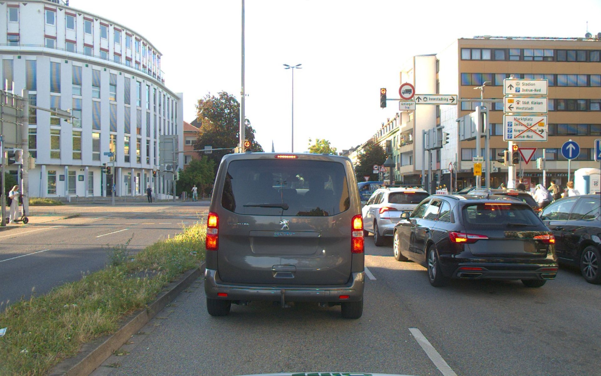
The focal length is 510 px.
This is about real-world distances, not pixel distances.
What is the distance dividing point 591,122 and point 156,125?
188ft

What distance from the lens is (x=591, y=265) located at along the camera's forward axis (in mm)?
8667

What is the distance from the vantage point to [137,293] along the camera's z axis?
5831 mm

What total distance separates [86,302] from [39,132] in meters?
57.5

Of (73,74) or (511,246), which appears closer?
(511,246)

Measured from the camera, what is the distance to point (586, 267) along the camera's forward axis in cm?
885

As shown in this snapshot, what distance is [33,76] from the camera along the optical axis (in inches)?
2215

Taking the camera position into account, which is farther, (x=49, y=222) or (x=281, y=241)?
(x=49, y=222)

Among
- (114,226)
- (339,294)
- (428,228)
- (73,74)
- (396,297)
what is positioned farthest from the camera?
(73,74)

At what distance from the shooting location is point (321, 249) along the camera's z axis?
5.49 metres

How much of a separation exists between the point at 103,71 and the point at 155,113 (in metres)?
12.0

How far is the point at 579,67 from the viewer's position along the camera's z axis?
60.7 m

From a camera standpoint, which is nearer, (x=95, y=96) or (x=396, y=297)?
(x=396, y=297)

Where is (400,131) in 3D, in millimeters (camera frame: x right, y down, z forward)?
(13833, -7433, 73326)

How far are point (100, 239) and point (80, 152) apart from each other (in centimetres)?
4878

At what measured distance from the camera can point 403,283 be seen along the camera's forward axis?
833 cm

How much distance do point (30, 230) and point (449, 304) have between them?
58.1ft

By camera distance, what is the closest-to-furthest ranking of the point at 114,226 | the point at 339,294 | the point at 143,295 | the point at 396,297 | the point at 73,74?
the point at 339,294, the point at 143,295, the point at 396,297, the point at 114,226, the point at 73,74

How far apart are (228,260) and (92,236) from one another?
12.3 metres

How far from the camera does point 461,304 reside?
6.79 meters

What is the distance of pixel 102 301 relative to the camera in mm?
5803

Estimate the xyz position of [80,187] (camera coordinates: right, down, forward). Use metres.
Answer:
(-26.98, 0.25, 60.70)

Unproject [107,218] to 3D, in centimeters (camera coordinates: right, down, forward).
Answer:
(-992, 162, 2537)
